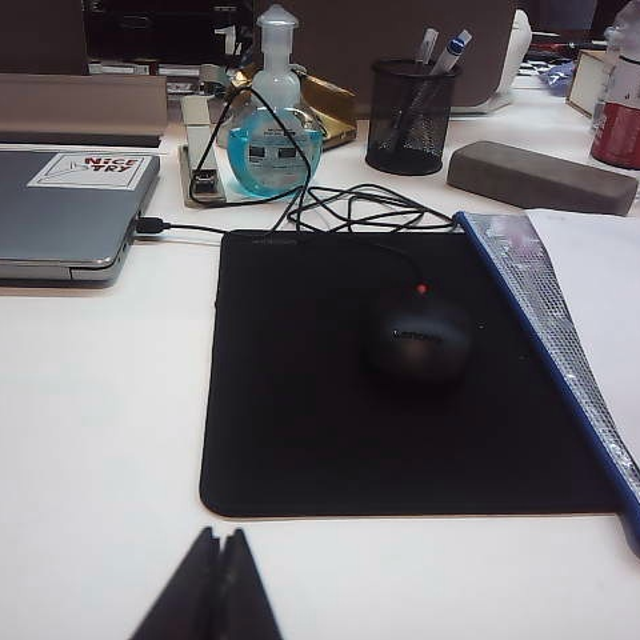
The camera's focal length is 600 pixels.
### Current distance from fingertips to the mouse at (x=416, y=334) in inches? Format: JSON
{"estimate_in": 10.1}

